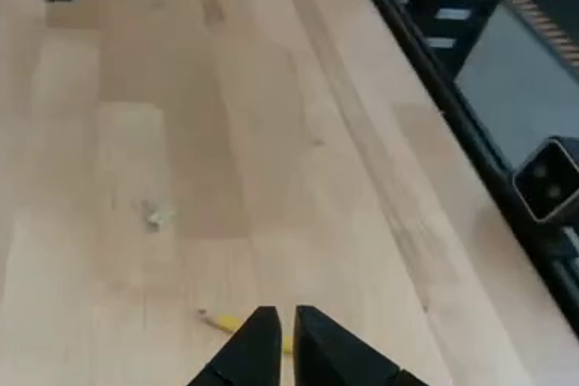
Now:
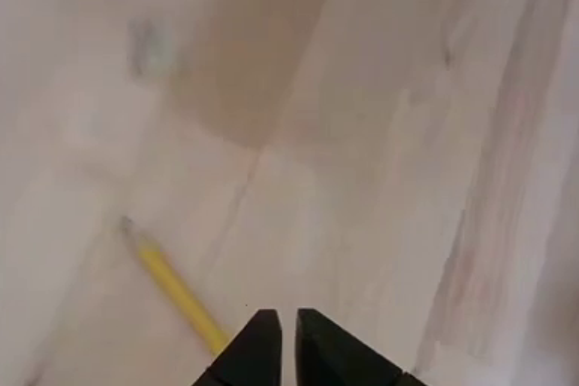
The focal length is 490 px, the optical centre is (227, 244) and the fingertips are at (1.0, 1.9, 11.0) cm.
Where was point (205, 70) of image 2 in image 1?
[192, 206]
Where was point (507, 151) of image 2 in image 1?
[382, 174]
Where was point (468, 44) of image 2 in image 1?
[322, 131]
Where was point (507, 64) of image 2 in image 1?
[348, 131]
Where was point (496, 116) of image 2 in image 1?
[364, 160]
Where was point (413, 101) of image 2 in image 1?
[314, 171]
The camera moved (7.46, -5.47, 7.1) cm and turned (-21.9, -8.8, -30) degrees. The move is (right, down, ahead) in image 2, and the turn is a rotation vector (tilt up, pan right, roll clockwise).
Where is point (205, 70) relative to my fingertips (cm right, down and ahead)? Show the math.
Match in image 1: (192, 206)
Lens distortion: small
With the camera's turn undone = (192, 206) rotated by (21.9, 8.8, 30) degrees = (344, 16)
Disparity in x = 344 - 205 = 139 px
Pixels from centre = 344 - 227 = 117 px
Depth = (focal length · move right - pixels from centre · move ahead) / disparity = (490 · 7.46 - 117 · 7.1) / 139 = (3655.4 - 830.7) / 139 = 2824.7 / 139 = 20.3 cm
Right of the camera = (x - centre x) · depth / focal length = (205 - 227) · 20.3 / 490 = -0.9 cm
Down from the camera = (y - centre y) · depth / focal length = (70 - 244) · 20.3 / 490 = -7.2 cm
Offset = (right, down, depth) - fingertips = (-0.9, -7.2, 20.3) - (1.0, 1.9, 11.0) = (-1.9, -9.1, 9.3) cm
Would closing now pinch that exact spot? no
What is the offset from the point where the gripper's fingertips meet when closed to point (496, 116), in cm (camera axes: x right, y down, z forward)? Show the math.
Match in image 1: (364, 160)
Lens distortion: small
With the camera's turn undone = (364, 160) rotated by (21.9, 8.8, 30) degrees = (553, 63)
Disparity in x = 553 - 496 = 57 px
Pixels from centre = 553 - 227 = 326 px
Depth = (focal length · move right - pixels from centre · move ahead) / disparity = (490 · 7.46 - 326 · 7.1) / 57 = (3655.4 - 2314.6) / 57 = 1340.8 / 57 = 23.5 cm
Right of the camera ≈ 13.1 cm
Down from the camera ≈ -6.1 cm
Offset = (right, down, depth) - fingertips = (13.1, -6.1, 23.5) - (1.0, 1.9, 11.0) = (12.1, -8.0, 12.5) cm
Would closing now pinch that exact spot? no
